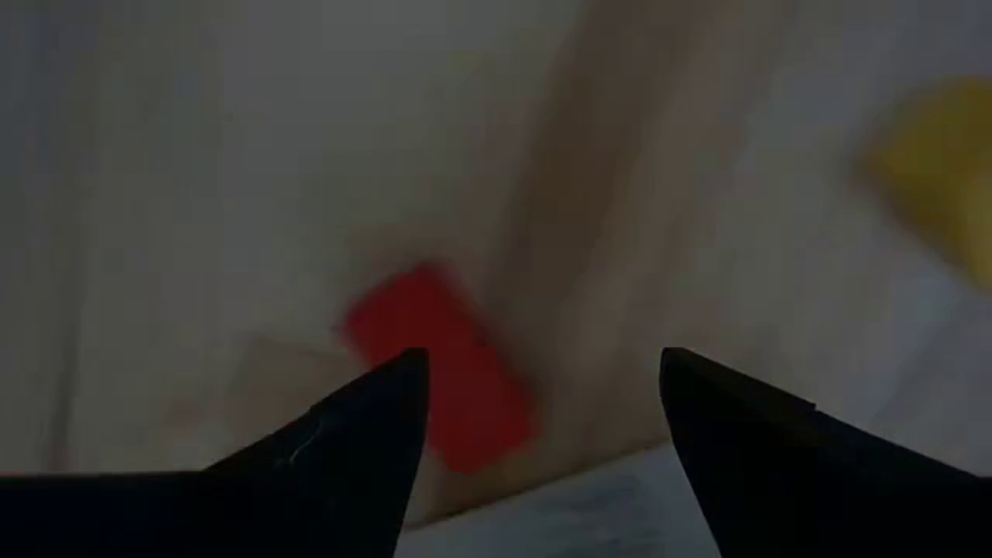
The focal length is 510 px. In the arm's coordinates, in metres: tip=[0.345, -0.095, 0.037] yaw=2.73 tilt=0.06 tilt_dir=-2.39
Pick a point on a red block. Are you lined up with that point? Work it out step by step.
Red block: at (442, 382)
Spot straight below the gripper: (531, 297)
Offset right in the picture ~ -0.026 m
Offset up in the picture ~ -0.020 m
Picture right, in the arm's axes = (cos(yaw), sin(yaw)) = (cos(2.73), sin(2.73)) = (-0.916, 0.400)
Picture up, in the arm's axes = (-sin(yaw), cos(yaw)) = (-0.400, -0.916)
Move = offset right * picture right + offset up * picture up = -0.026 * (-0.916, 0.400) + (-0.020) * (-0.400, -0.916) = (0.032, 0.008) m
Target = tip + move = (0.345, -0.095) + (0.032, 0.008) = (0.377, -0.087) m
Distance to move = sqrt(0.032**2 + 0.008**2) = 0.033 m
Lined up (within 0.02 m)? 0.033 >= 0.02, so no
